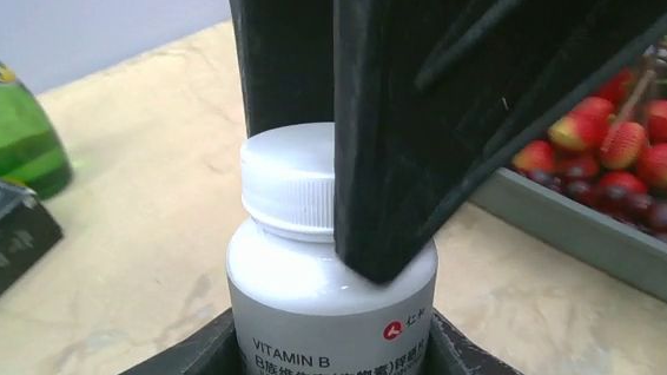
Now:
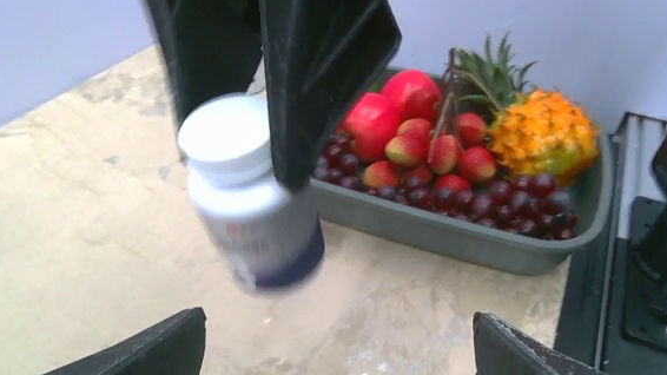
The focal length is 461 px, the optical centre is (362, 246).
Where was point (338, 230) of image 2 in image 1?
[472, 210]
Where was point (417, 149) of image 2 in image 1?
[589, 133]
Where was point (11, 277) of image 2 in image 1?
[137, 187]
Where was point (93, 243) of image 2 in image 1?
[217, 170]
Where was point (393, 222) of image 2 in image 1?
[541, 213]
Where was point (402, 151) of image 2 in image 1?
[570, 133]
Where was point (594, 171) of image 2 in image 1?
out of view
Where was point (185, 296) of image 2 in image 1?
hidden
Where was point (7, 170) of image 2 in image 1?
[158, 86]
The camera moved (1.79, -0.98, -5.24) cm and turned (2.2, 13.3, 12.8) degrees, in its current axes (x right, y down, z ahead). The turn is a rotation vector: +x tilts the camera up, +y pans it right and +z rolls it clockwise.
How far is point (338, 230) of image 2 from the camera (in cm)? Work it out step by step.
Match in image 1: (472, 210)
Lens distortion: small
Without the rotation = (472, 210) rotated by (-2.2, -13.3, -12.8) degrees = (355, 217)
Disparity in x = 355 − 338 = 17 px
Pixels from centre = 355 − 362 = -7 px
Depth = (focal length × move right − pixels from centre × move ahead) / disparity = (461 × 1.79 − (-7) × (-5.24)) / 17 = (825.19 − 36.68) / 17 = 788.51 / 17 = 46.4 cm
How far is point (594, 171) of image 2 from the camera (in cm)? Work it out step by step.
Match in image 1: out of view, so can't triangulate
Estimated depth ≈ 46.2 cm
